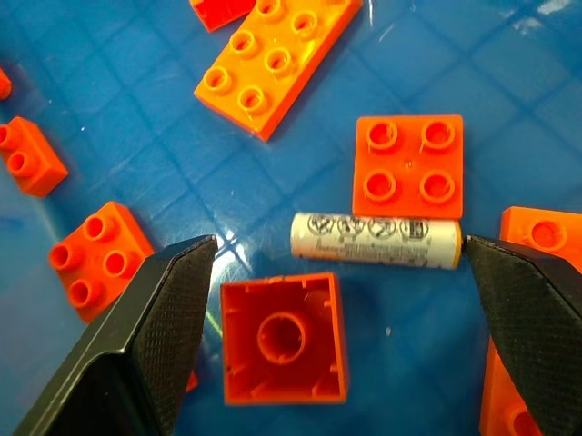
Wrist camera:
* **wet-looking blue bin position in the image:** <508, 54>
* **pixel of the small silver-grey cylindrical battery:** <374, 241>
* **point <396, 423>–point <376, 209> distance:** 63 millimeters
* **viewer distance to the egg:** Not found
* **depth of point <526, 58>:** 121 millimeters
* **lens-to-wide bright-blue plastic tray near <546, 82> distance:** 118 millimeters
